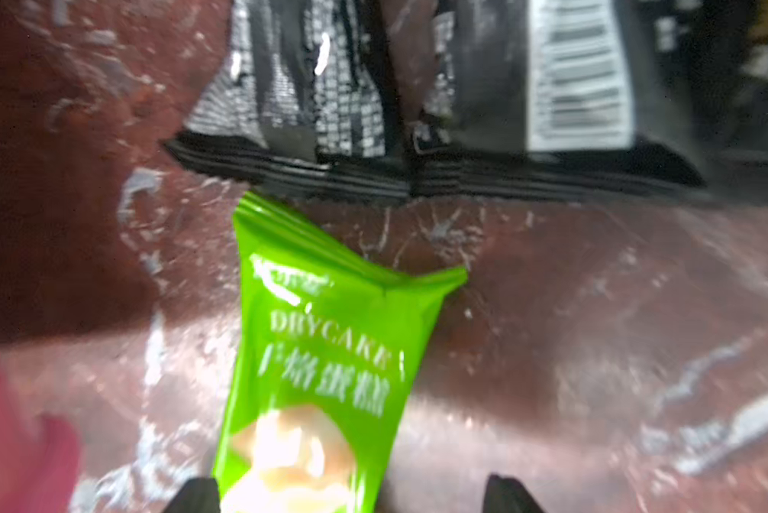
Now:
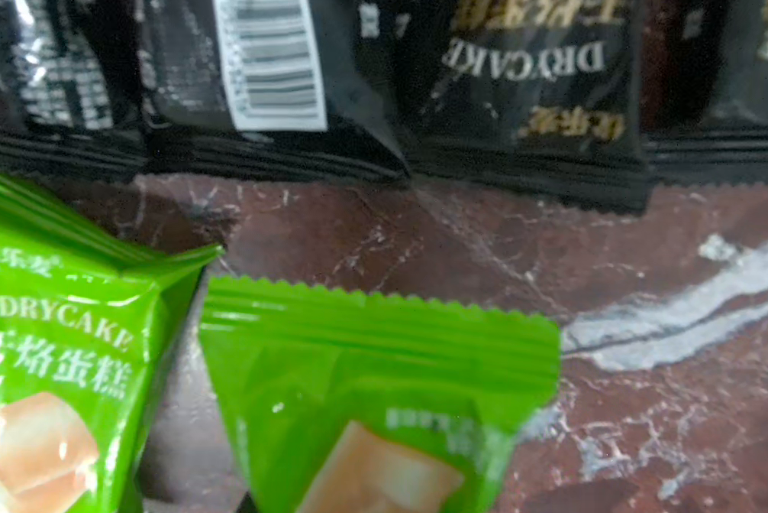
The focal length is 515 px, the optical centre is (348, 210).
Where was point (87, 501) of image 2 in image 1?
[344, 510]
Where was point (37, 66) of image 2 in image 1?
[331, 101]
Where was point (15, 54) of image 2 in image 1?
[317, 91]
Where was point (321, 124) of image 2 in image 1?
[622, 142]
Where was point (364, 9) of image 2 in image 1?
[660, 23]
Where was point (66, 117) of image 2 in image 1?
[348, 146]
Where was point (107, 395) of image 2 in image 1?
[364, 410]
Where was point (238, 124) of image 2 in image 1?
[531, 145]
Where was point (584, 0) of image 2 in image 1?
out of view
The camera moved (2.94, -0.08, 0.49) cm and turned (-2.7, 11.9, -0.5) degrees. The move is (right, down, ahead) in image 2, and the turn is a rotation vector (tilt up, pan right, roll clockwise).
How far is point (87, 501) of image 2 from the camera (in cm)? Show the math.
Match in image 1: (344, 510)
Lens distortion: small, but non-square pixels can throw off triangulation
Estimated depth ≈ 10.8 cm
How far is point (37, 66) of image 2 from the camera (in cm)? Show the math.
Match in image 1: (331, 101)
Lens distortion: small, but non-square pixels can throw off triangulation
Estimated depth ≈ 8.4 cm
